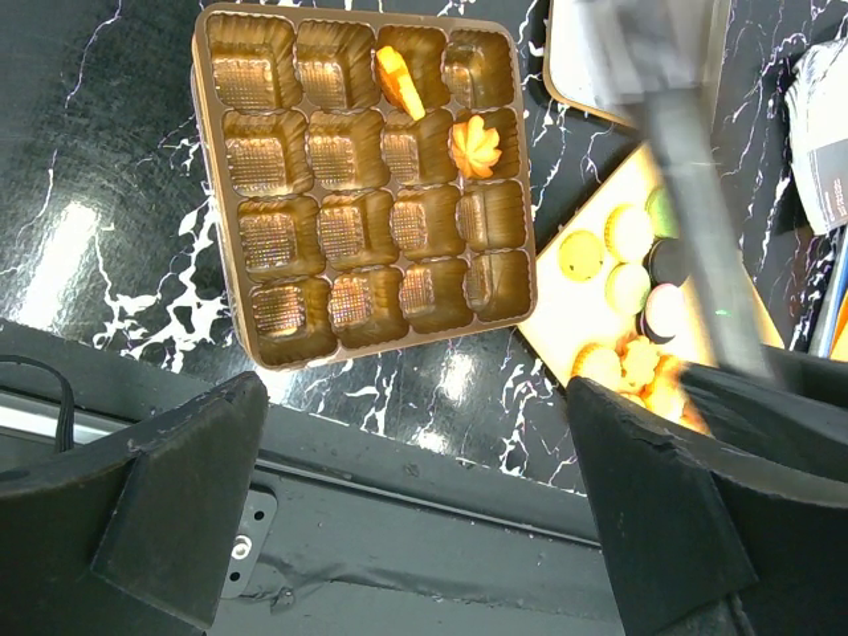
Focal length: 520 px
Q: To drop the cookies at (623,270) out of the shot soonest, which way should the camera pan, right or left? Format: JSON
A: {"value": "left"}
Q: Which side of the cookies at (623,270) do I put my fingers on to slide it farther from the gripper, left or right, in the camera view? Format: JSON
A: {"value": "left"}
